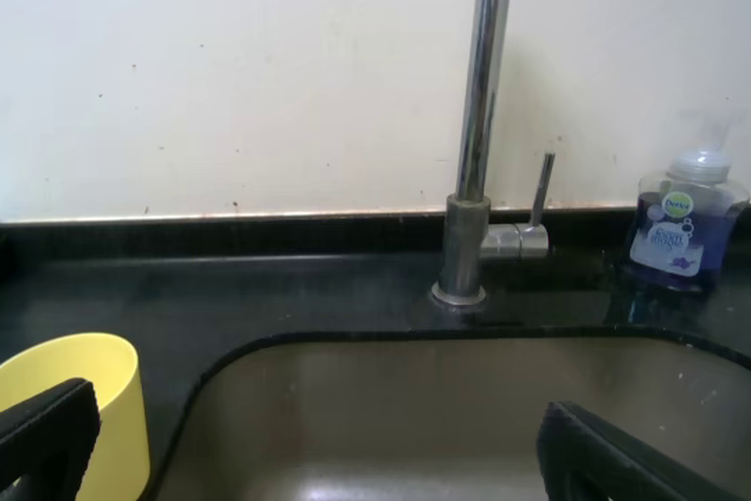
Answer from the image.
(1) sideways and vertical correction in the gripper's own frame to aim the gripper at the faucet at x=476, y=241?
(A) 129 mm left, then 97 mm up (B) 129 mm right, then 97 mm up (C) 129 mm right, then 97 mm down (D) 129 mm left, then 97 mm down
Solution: C
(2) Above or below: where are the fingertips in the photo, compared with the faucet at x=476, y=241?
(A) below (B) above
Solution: A
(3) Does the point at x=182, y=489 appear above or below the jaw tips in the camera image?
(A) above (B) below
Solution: B
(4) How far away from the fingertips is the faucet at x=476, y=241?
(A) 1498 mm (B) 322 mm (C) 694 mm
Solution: B
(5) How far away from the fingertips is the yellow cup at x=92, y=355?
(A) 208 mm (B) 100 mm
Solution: A
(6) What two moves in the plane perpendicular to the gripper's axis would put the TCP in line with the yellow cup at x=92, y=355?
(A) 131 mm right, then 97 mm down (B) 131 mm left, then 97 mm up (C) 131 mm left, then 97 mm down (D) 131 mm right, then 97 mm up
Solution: C
